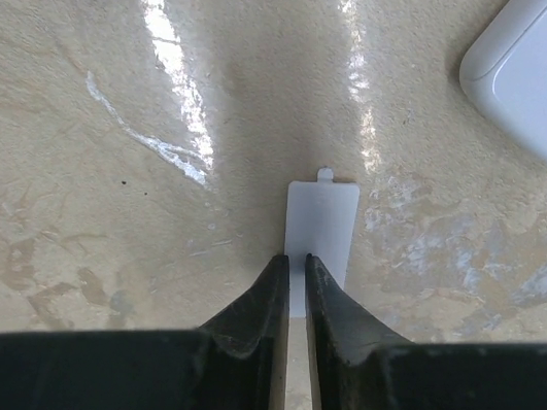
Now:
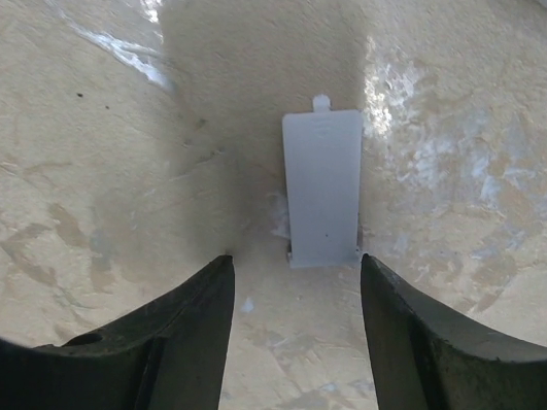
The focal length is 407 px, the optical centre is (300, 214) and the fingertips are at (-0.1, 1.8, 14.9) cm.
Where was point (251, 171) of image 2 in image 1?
[264, 252]
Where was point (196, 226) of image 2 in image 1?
[208, 293]
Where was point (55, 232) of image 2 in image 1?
[80, 291]
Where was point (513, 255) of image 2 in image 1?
[490, 334]
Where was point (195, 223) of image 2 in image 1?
[208, 291]
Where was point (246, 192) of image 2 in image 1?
[257, 268]
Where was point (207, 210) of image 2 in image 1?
[221, 281]
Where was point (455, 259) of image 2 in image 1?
[438, 334]
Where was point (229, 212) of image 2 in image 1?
[240, 284]
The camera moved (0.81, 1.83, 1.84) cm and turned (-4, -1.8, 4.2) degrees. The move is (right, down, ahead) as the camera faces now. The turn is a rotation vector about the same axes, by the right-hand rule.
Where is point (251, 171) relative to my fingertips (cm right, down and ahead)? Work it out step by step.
In image 1: (264, 252)
Lens distortion: small
Corrected for the turn = (264, 252) rotated by (4, 1.8, -4.2) degrees = (279, 225)
Disparity in y = 225 - 171 = 54 px
Pixels from centre = 225 - 214 = 11 px
Depth = (focal length * move down - pixels from centre * move ahead) / disparity = (407 * 1.83 - 11 * 1.84) / 54 = (744.81 - 20.24) / 54 = 724.57 / 54 = 13.4 cm
Right of the camera = (x - centre x) * depth / focal length = (251 - 300) * 13.4 / 407 = -1.6 cm
Down from the camera = (y - centre y) * depth / focal length = (171 - 214) * 13.4 / 407 = -1.4 cm
Offset = (right, down, depth) - fingertips = (-1.6, -1.4, 13.4) - (-0.1, 1.8, 14.9) = (-1.5, -3.2, -1.5) cm
Between the fingers? no
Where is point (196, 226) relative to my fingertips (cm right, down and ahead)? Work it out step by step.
In image 1: (208, 293)
Lens distortion: small
Corrected for the turn = (208, 293) rotated by (4, 1.8, -4.2) degrees = (227, 269)
Disparity in y = 269 - 226 = 43 px
Pixels from centre = 269 - 214 = 55 px
Depth = (focal length * move down - pixels from centre * move ahead) / disparity = (407 * 1.83 - 55 * 1.84) / 43 = (744.81 - 101.2) / 43 = 643.61 / 43 = 15.0 cm
Right of the camera = (x - centre x) * depth / focal length = (196 - 300) * 15.0 / 407 = -3.8 cm
Down from the camera = (y - centre y) * depth / focal length = (226 - 214) * 15.0 / 407 = 0.4 cm
Offset = (right, down, depth) - fingertips = (-3.8, 0.4, 15.0) - (-0.1, 1.8, 14.9) = (-3.7, -1.4, 0.1) cm
Between the fingers? maybe
